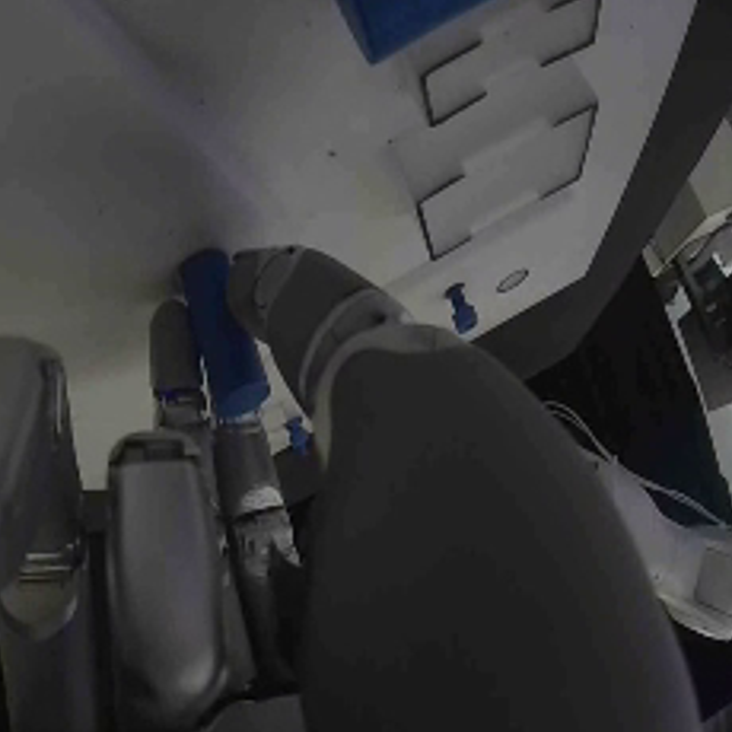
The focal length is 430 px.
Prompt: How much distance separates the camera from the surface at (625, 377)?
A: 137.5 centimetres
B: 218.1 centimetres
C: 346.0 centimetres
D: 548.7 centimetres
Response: A

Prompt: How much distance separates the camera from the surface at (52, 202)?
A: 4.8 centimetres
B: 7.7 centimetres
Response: B

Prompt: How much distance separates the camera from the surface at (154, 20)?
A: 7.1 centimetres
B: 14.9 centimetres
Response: A

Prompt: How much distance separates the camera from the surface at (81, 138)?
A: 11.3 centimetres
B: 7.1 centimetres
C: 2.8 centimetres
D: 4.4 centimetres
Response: B

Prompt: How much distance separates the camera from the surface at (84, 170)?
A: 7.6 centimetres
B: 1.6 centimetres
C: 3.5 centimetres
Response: A

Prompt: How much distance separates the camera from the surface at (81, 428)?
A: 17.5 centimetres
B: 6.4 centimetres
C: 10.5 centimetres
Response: A

